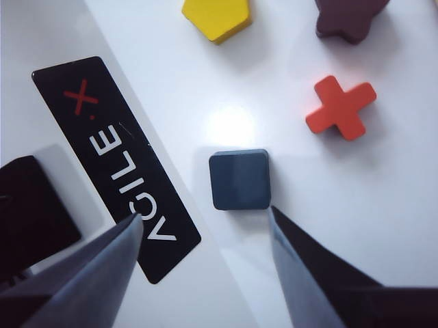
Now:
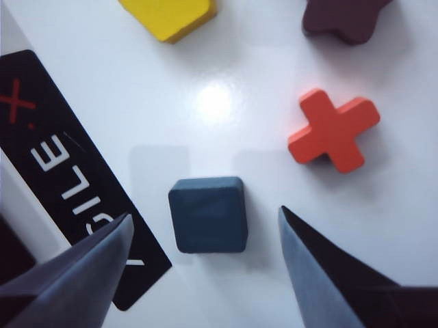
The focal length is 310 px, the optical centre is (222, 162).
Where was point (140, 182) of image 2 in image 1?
[185, 154]
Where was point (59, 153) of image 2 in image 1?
[113, 140]
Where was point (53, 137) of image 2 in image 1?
[110, 126]
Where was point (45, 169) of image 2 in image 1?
[100, 154]
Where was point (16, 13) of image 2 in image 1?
[100, 21]
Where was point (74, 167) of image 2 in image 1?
[125, 152]
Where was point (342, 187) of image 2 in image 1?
[349, 157]
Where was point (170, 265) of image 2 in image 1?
[200, 239]
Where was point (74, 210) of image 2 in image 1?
[120, 190]
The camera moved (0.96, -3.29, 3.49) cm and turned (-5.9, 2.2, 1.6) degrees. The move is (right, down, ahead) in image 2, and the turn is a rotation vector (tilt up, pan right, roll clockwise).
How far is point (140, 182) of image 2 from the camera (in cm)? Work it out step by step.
Same point in image 1: (185, 154)
Lens distortion: small
Corrected for the turn = (185, 154) rotated by (5.9, -2.2, -1.6) degrees = (172, 123)
Shift in y = 123 - 182 = -59 px
Pixels from centre = 123 - 162 = -39 px
Depth = (focal length * move down - pixels from centre * move ahead) / shift = (310 * (-3.29) - (-39) * 3.49) / (-59) = (-1019.9 - (-136.11)) / (-59) = -883.79 / (-59) = 15.0 cm
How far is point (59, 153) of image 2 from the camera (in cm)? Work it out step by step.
Same point in image 1: (113, 140)
Lens distortion: small
Corrected for the turn = (113, 140) rotated by (5.9, -2.2, -1.6) degrees = (97, 110)
Shift in y = 110 - 153 = -43 px
Pixels from centre = 110 - 162 = -52 px
Depth = (focal length * move down - pixels from centre * move ahead) / shift = (310 * (-3.29) - (-52) * 3.49) / (-43) = (-1019.9 - (-181.48)) / (-43) = -838.42 / (-43) = 19.5 cm
